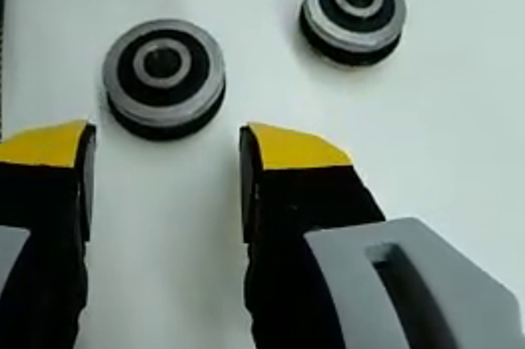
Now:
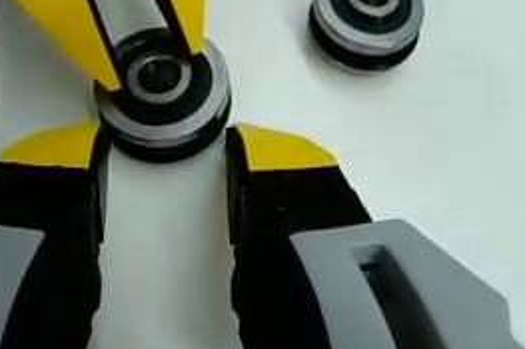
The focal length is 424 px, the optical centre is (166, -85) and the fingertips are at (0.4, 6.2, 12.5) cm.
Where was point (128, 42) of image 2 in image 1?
[135, 31]
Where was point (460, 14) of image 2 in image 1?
[445, 15]
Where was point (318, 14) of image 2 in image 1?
[307, 13]
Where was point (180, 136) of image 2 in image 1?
[178, 117]
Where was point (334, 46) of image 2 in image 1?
[321, 43]
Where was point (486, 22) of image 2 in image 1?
[468, 25]
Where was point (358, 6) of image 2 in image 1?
[344, 7]
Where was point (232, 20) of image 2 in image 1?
[228, 15]
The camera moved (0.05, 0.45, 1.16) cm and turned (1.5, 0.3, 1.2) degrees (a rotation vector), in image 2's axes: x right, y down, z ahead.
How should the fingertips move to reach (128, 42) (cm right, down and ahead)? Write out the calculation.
In image 1: (135, 31)
Lens distortion: small
Corrected for the turn = (135, 31) rotated by (-1.5, -0.3, -1.2) degrees = (135, 44)
Parallax in x = 135 - 128 = 7 px, too small to triangulate
Estimated depth ≈ 13.5 cm
Right of the camera ≈ -1.3 cm
Down from the camera ≈ 4.2 cm
Offset = (right, down, depth) - fingertips = (-1.3, 4.2, 13.5) - (0.4, 6.2, 12.5) = (-1.7, -2.0, 1.0) cm
Between the fingers? no
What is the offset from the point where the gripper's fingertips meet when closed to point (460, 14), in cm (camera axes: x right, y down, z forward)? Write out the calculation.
In image 1: (445, 15)
Lens distortion: too large to triangulate
Estimated depth ≈ 13.9 cm
Right of the camera ≈ 11.9 cm
Down from the camera ≈ 4.0 cm
Offset = (right, down, depth) - fingertips = (11.9, 4.0, 13.9) - (0.4, 6.2, 12.5) = (11.5, -2.2, 1.4) cm
Between the fingers? no
